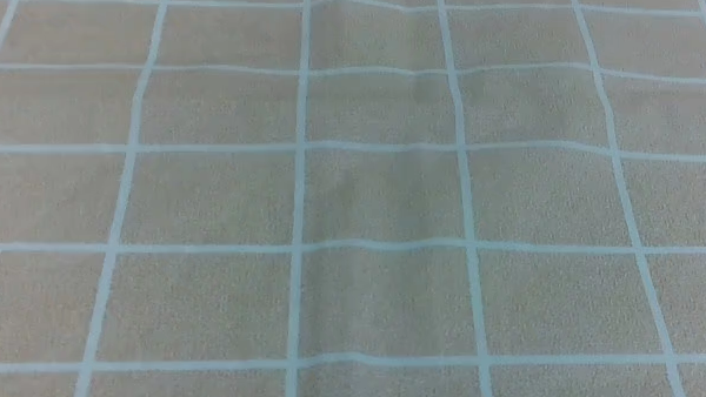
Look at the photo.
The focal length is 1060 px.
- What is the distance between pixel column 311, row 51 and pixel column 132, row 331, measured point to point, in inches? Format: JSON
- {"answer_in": 5.0}
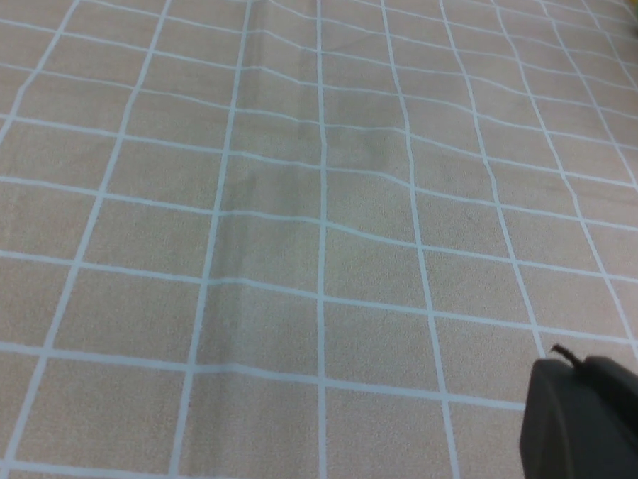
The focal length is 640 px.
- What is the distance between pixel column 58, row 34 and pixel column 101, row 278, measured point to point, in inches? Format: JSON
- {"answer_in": 6.7}
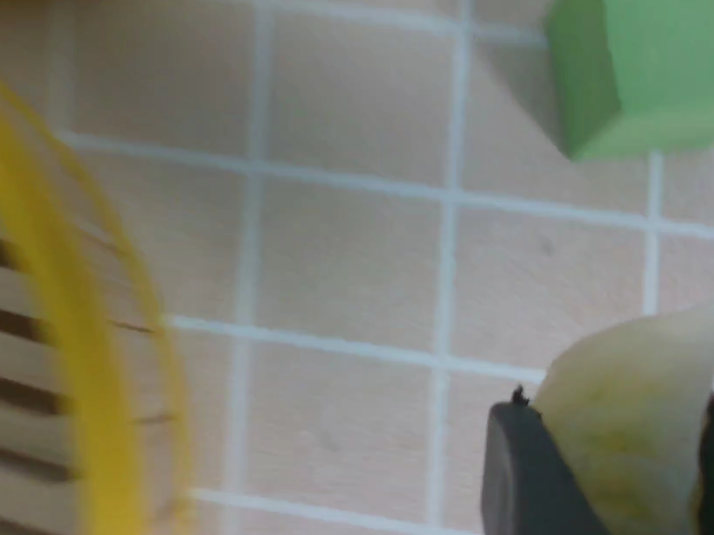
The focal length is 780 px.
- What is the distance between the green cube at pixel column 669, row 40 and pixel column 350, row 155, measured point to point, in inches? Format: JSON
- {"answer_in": 2.6}
